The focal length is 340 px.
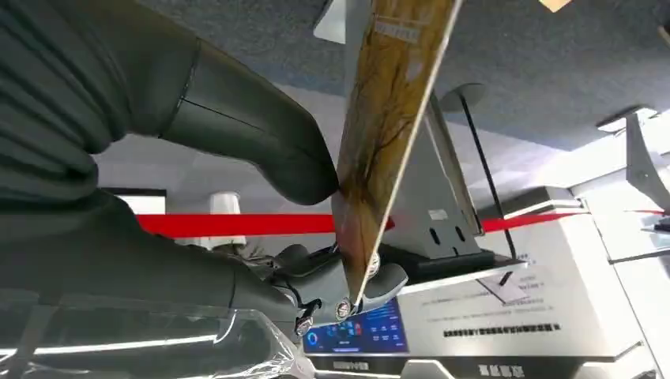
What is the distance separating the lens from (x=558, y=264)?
4.390m

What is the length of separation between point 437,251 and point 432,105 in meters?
0.733

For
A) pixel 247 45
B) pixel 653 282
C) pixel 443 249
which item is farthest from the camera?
pixel 653 282

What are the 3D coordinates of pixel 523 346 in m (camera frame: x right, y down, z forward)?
(2.539, 2.094, 4.580)

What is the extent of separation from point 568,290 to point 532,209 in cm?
109.3

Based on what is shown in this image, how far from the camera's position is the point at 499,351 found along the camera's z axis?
4.812m

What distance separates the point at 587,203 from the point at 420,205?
5220 mm

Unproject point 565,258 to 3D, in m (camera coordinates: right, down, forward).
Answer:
(2.940, 0.859, 4.338)

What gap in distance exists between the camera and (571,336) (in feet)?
13.651

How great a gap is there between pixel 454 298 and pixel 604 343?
1972 mm

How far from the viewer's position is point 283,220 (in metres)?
0.836

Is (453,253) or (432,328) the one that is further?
(432,328)

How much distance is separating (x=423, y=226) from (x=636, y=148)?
108.49 inches

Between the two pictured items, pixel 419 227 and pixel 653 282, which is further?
pixel 653 282

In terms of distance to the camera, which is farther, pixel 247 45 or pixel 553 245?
pixel 553 245

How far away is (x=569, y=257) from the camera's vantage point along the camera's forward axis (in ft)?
14.113

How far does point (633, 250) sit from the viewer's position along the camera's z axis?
4.507 m

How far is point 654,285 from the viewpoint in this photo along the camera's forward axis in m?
4.364

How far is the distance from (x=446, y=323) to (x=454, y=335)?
0.220 metres

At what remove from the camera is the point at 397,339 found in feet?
20.330

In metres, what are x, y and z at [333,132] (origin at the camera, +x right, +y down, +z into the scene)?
(-0.011, -0.377, 2.170)

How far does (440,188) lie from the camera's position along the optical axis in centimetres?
100.8

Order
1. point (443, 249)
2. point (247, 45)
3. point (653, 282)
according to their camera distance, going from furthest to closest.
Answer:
1. point (653, 282)
2. point (247, 45)
3. point (443, 249)
